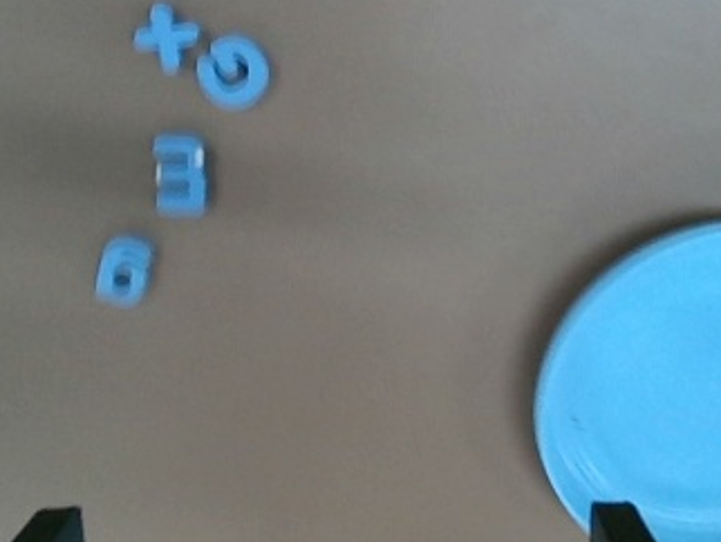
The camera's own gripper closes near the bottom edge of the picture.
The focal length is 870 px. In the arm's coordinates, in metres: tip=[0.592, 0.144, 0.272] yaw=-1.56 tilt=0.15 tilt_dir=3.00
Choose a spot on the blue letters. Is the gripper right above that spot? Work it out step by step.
Blue letters: pixel (184, 171)
Going straight down, the gripper lands at: (378, 181)
Gap right in the picture ≈ -0.094 m
Gap up in the picture ≈ 0.008 m
Picture right, in the arm's axes = (cos(yaw), sin(yaw)) = (cos(-1.56), sin(-1.56)) = (0.011, -1.000)
Picture up, in the arm's axes = (-sin(yaw), cos(yaw)) = (1.000, 0.011)
Move = gap right × picture right + gap up × picture up = -0.094 × (0.011, -1.000) + 0.008 × (1.000, 0.011) = (0.007, 0.094) m
Target = tip + move = (0.592, 0.144) + (0.007, 0.094) = (0.599, 0.238) m
Length of the move = √(0.007² + 0.094²) = 0.094 m
Lined up (within 0.02 m)? 0.094 ≥ 0.02, so no
